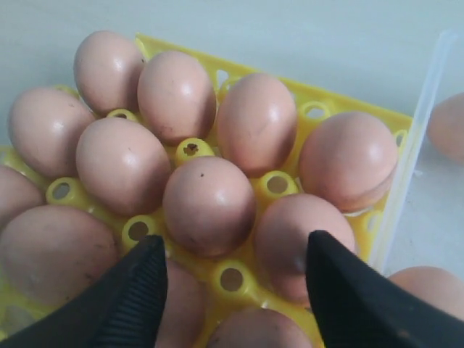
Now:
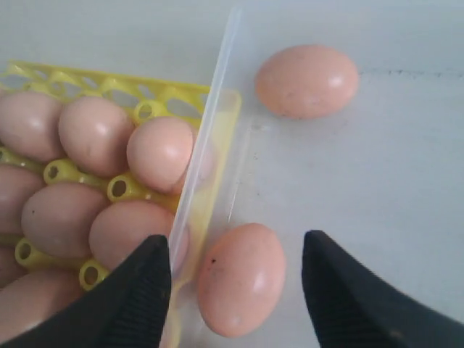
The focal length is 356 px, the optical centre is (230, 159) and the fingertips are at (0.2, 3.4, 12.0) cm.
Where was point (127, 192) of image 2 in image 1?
[288, 191]
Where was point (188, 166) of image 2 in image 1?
[392, 174]
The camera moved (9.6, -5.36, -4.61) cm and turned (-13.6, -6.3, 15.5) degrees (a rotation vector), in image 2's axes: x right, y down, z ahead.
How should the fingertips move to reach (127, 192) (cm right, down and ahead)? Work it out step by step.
Match in image 1: (288, 191)
Lens distortion: small
With the camera's turn undone = (288, 191) rotated by (13.6, 6.3, -15.5) degrees = (325, 84)
Disparity in x = 325 - 127 = 198 px
Pixels from centre = 325 - 230 = 95 px
Depth = (focal length * move right - pixels from centre * move ahead) / disparity = (356 * 9.6 - 95 * (-4.61)) / 198 = (3417.6 - (-437.95)) / 198 = 3855.55 / 198 = 19.5 cm
Right of the camera = (x - centre x) * depth / focal length = (127 - 230) * 19.5 / 356 = -5.6 cm
Down from the camera = (y - centre y) * depth / focal length = (192 - 159) * 19.5 / 356 = 1.8 cm
From the fingertips = (right, down, depth) - fingertips = (-5.6, 1.8, 19.5) - (0.2, 3.4, 12.0) = (-5.8, -1.6, 7.5) cm
Would closing now pinch that exact spot? no
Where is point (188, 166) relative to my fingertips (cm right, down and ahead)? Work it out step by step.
Match in image 1: (392, 174)
Lens distortion: small
With the camera's turn undone = (392, 174) rotated by (13.6, 6.3, -15.5) degrees = (434, 34)
Disparity in x = 434 - 188 = 246 px
Pixels from centre = 434 - 230 = 204 px
Depth = (focal length * move right - pixels from centre * move ahead) / disparity = (356 * 9.6 - 204 * (-4.61)) / 246 = (3417.6 - (-940.44)) / 246 = 4358.04 / 246 = 17.7 cm
Right of the camera = (x - centre x) * depth / focal length = (188 - 230) * 17.7 / 356 = -2.1 cm
Down from the camera = (y - centre y) * depth / focal length = (166 - 159) * 17.7 / 356 = 0.3 cm
From the fingertips = (right, down, depth) - fingertips = (-2.1, 0.3, 17.7) - (0.2, 3.4, 12.0) = (-2.3, -3.1, 5.7) cm
Would closing now pinch that exact spot? no
